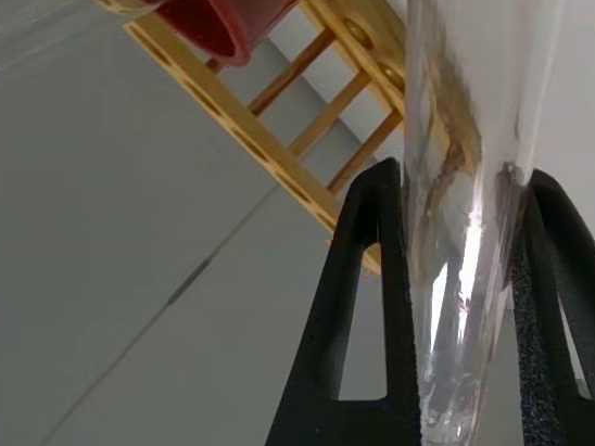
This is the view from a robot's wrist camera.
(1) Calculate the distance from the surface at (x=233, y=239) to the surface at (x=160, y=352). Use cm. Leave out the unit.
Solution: 10.4
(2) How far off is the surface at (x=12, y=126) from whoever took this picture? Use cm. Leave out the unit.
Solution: 49.1
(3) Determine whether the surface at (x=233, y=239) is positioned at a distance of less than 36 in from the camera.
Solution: Yes.
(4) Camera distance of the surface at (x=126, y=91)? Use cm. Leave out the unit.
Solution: 51.0
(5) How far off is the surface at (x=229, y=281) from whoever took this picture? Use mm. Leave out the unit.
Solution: 576
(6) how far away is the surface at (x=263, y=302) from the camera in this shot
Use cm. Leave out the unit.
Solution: 59.1
